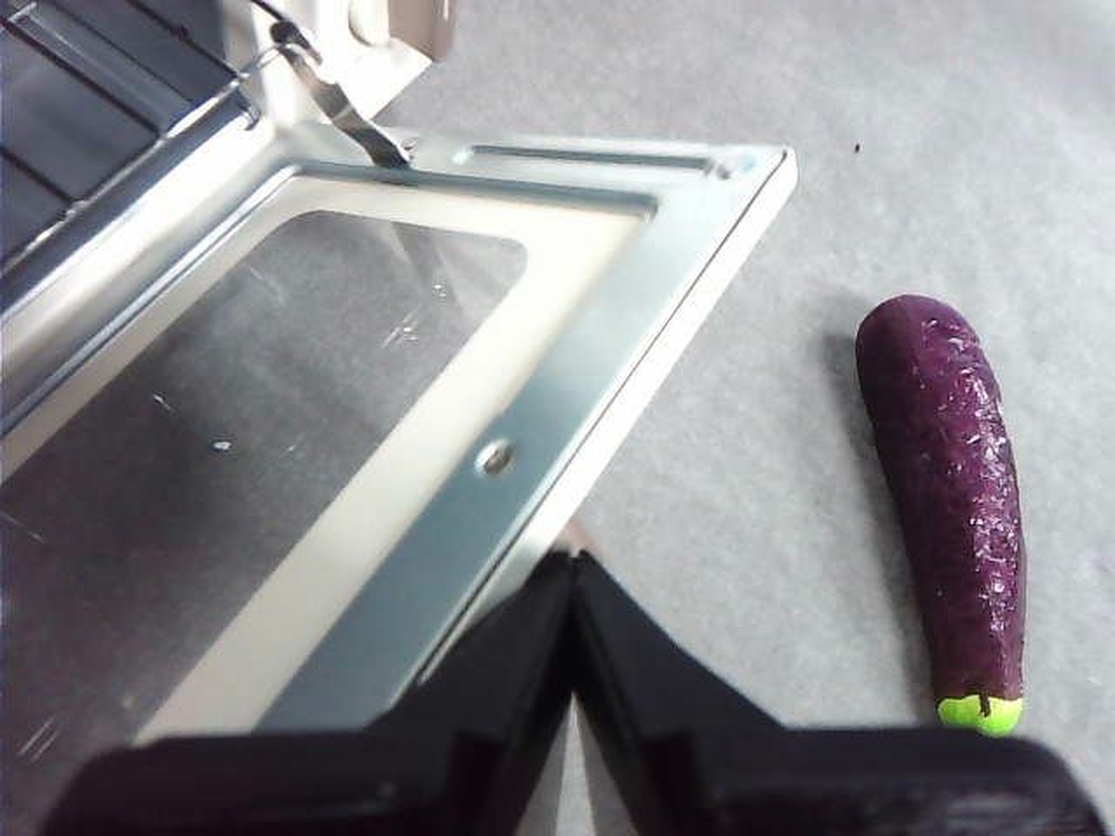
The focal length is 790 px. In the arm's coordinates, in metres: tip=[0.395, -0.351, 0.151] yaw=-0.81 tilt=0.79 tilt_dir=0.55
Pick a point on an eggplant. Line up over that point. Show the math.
Eggplant: pixel (927, 382)
Spot straight below the gripper: (490, 684)
Offset right in the picture ≈ 0.147 m
Offset up in the picture ≈ 0.100 m
Picture right, in the arm's axes = (cos(yaw), sin(yaw)) = (cos(-0.81), sin(-0.81)) = (0.689, -0.724)
Picture up, in the arm's axes = (-sin(yaw), cos(yaw)) = (0.724, 0.689)
Move = offset right * picture right + offset up * picture up = 0.147 * (0.689, -0.724) + 0.100 * (0.724, 0.689) = (0.174, -0.038) m
Target = tip + move = (0.395, -0.351) + (0.174, -0.038) = (0.569, -0.389) m
Distance to move = sqrt(0.174^2 + (-0.038)^2) = 0.178 m
Lined up before the move (within 0.02 m)? 0.178 >= 0.02, so no
